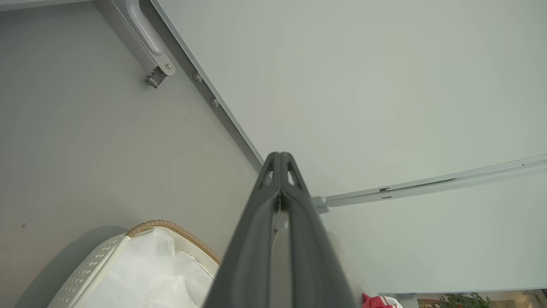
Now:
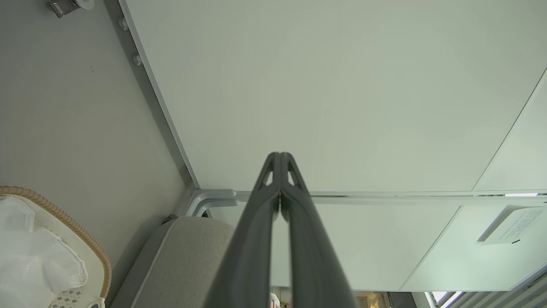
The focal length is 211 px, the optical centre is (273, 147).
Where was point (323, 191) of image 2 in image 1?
[424, 179]
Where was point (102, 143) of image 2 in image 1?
[205, 176]
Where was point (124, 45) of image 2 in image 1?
[202, 93]
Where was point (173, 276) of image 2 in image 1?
[287, 285]
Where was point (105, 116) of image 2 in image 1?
[203, 154]
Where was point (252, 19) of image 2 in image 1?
[299, 29]
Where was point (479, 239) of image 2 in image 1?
out of view
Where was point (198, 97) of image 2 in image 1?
[269, 117]
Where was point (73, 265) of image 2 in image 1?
[207, 280]
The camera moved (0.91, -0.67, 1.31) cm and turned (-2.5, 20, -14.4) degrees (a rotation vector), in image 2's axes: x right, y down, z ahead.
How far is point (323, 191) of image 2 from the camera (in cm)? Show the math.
In image 1: (424, 179)
Lens distortion: small
With the camera's turn undone = (424, 179) rotated by (2.5, -20, 14.4) degrees = (323, 188)
Shift in y = 188 − 191 = -3 px, too small to triangulate
Depth by eye ≈ 84.7 cm
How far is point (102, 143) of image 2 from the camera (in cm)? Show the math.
In image 1: (205, 176)
Lens distortion: small
With the camera's turn undone = (205, 176) rotated by (2.5, -20, 14.4) degrees = (105, 140)
Shift in x = 105 − 102 = 3 px, too small to triangulate
Depth by eye ≈ 50.9 cm
